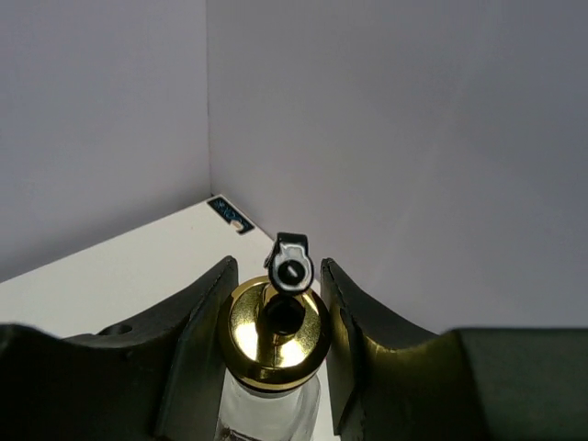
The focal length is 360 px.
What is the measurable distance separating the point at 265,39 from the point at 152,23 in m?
0.156

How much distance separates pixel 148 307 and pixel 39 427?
501 millimetres

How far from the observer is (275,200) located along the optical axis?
23.68 inches

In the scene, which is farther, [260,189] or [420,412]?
[260,189]

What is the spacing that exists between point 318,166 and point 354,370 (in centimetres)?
45.0

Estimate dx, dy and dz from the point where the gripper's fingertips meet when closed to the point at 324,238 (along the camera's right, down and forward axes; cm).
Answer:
(5.3, 0.3, 40.5)

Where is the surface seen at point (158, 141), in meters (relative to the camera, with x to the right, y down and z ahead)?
(-0.222, -0.139, 0.587)

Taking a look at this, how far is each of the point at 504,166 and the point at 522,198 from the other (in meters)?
0.035

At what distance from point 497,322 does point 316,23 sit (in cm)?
40.6

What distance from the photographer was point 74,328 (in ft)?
1.507

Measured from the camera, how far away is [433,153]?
1.264 feet

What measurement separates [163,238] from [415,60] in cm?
45.5

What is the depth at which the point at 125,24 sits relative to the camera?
1.508 ft

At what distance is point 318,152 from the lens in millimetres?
495

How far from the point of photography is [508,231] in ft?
1.192

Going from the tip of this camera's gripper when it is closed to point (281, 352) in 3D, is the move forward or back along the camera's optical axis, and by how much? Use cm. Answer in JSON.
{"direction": "back", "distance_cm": 4.4}

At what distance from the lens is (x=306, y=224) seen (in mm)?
570

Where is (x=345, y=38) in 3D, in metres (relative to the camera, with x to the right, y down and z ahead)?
(0.058, -0.210, 0.399)

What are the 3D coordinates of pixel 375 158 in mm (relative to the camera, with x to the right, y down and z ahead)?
(99, -82, 438)

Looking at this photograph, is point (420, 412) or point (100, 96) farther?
point (100, 96)

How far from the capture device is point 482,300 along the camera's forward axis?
41.7 centimetres

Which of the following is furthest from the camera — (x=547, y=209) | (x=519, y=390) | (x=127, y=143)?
(x=127, y=143)

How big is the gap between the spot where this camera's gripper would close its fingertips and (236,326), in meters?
0.043

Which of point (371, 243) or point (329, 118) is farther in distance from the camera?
point (371, 243)

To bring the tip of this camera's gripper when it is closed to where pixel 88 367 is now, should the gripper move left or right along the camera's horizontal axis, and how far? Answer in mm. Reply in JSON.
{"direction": "left", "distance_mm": 20}

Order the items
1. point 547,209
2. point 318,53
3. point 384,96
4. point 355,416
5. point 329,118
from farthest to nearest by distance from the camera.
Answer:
point 329,118 > point 318,53 > point 384,96 > point 547,209 > point 355,416

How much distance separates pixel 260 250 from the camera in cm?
60.7
